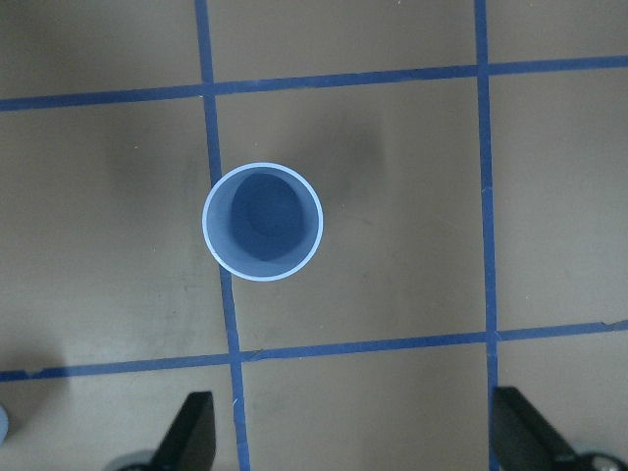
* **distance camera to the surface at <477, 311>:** 0.422 meters
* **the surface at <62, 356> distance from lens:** 0.414 meters
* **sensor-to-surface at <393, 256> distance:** 0.413 meters
